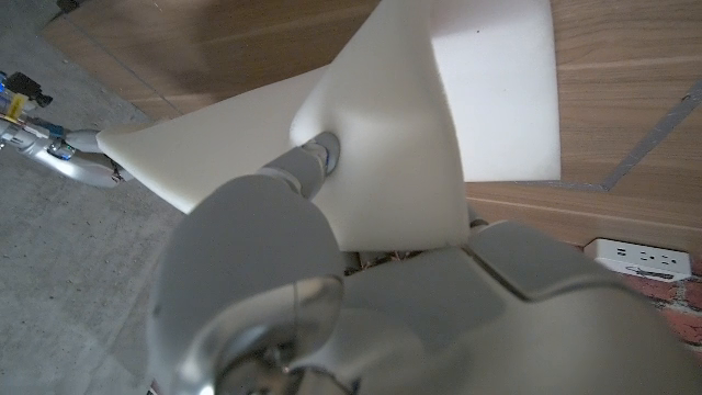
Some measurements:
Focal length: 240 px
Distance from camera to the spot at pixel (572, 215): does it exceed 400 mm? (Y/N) Y
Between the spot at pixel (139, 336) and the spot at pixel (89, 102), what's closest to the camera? Closer: the spot at pixel (89, 102)
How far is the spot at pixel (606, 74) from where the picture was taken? That's 282 mm.
